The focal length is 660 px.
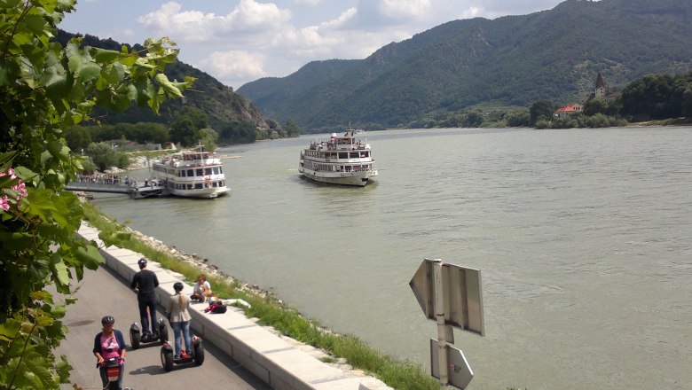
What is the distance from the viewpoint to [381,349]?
13789 mm

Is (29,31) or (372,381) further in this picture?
(372,381)

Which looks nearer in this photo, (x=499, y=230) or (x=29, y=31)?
(x=29, y=31)

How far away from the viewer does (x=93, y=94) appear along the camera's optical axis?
3.12m

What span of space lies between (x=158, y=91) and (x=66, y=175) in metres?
0.77

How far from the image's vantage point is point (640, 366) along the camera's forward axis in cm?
1281

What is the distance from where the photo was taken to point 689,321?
15.1 meters

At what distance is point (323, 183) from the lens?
5497cm

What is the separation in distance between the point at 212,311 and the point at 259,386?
253 cm

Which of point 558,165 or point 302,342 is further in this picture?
point 558,165

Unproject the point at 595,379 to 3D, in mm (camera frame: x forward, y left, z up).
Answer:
(12297, -4676, -3463)

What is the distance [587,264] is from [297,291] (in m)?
9.13

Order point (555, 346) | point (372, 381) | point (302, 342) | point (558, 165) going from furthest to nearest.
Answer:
1. point (558, 165)
2. point (555, 346)
3. point (302, 342)
4. point (372, 381)

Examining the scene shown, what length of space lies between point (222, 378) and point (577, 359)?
814 cm

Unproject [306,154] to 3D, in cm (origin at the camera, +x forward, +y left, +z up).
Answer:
(6075, 365, 373)

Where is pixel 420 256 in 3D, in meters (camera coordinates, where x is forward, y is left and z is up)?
(23.03, -2.60, -2.16)

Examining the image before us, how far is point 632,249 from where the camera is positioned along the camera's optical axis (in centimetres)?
2198

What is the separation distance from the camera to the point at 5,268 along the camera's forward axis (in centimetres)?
254

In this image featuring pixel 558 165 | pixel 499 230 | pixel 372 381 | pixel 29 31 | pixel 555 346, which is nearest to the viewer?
pixel 29 31

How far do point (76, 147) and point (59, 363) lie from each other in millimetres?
81695

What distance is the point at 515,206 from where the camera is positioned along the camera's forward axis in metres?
33.2

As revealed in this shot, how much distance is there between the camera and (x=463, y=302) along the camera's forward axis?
5137 mm

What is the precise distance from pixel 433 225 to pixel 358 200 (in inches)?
525
